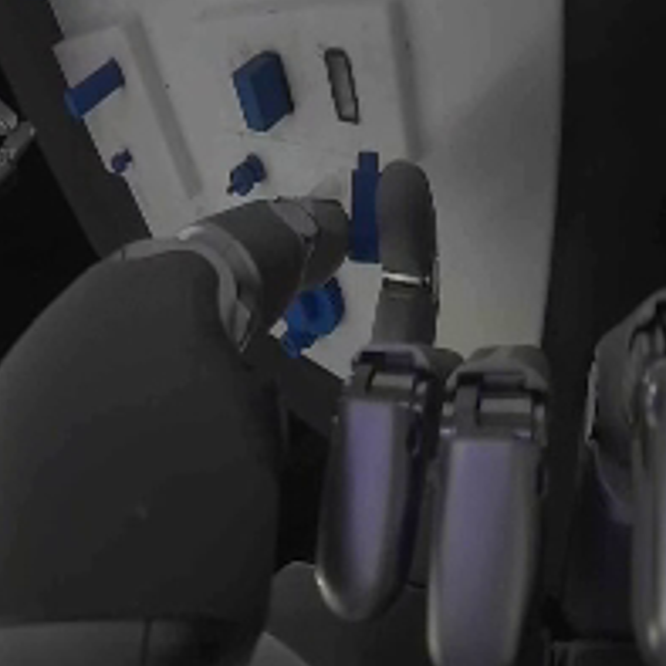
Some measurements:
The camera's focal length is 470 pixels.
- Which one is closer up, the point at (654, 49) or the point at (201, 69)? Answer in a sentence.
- That's the point at (654, 49).
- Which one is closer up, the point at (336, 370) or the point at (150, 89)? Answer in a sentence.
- That's the point at (150, 89).
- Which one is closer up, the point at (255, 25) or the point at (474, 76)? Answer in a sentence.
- That's the point at (474, 76).
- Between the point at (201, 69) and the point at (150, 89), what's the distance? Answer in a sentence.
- It's about 5.0 cm.
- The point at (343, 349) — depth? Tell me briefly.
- 29.8 cm from the camera.
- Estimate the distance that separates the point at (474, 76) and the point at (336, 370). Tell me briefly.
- ~21.2 cm
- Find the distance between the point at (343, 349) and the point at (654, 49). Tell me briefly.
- Around 22.8 cm, point to point.
